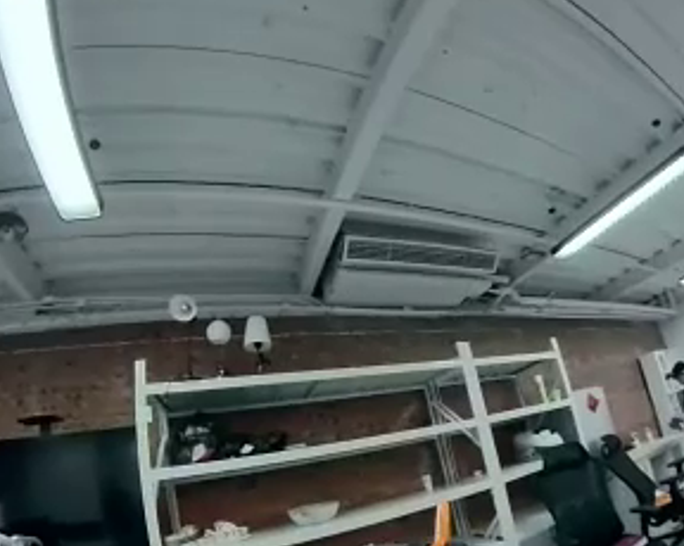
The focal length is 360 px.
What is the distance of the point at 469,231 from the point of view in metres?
2.77

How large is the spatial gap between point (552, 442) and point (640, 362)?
3032 mm

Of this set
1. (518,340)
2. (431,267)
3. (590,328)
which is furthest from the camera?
(590,328)

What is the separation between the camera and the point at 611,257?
10.635ft

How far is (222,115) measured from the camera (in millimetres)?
1746

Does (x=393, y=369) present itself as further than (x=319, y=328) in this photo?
No

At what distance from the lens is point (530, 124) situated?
1.88 m

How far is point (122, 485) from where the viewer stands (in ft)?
5.26

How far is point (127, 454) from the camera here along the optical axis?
169.4 centimetres

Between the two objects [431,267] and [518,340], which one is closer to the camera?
[431,267]

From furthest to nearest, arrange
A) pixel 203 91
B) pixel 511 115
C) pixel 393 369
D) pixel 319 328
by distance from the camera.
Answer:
1. pixel 319 328
2. pixel 393 369
3. pixel 511 115
4. pixel 203 91

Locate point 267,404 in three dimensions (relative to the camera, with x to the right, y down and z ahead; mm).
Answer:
(-536, 863, 2367)

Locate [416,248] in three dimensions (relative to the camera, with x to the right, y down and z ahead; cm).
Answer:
(50.6, -18.3, 248.9)

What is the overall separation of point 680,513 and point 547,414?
53.81 inches

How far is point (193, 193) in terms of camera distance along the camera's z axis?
1.82 metres

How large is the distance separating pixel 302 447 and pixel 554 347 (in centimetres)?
214.8

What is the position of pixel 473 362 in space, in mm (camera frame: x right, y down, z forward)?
(911, 603, 2330)

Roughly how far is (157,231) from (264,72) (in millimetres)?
1261

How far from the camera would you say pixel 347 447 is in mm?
1802

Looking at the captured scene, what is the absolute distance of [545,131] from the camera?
1.91m

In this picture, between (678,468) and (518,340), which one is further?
(518,340)

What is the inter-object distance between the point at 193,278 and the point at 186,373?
0.76m

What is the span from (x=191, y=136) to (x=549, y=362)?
3.00m
